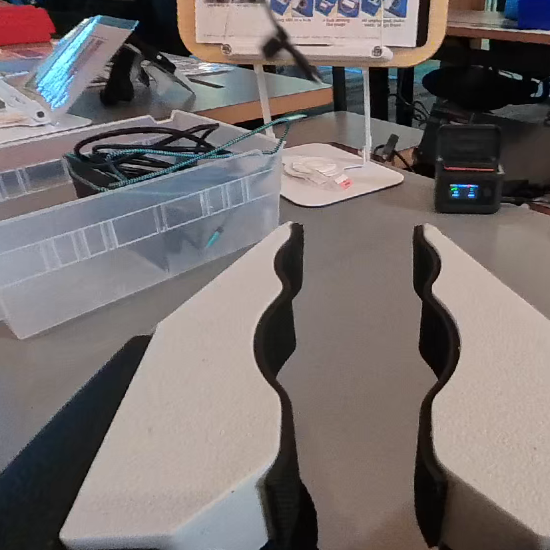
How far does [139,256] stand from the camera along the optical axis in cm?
49.4

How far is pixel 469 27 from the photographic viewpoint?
1895mm

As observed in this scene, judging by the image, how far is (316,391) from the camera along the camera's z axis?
0.37 meters

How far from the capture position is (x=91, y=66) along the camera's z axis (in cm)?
87.2

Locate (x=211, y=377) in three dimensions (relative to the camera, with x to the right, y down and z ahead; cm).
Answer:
(-0.9, 1.7, 8.9)

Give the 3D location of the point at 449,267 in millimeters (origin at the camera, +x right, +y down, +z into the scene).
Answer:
(38, -2, 109)

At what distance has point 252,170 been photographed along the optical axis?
53.2 cm

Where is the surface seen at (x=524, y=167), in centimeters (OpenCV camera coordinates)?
(34.5, -14.7, 68.9)

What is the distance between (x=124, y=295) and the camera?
0.50 metres

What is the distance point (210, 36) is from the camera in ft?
2.30

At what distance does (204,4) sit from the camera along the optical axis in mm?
695

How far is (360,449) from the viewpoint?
321 mm
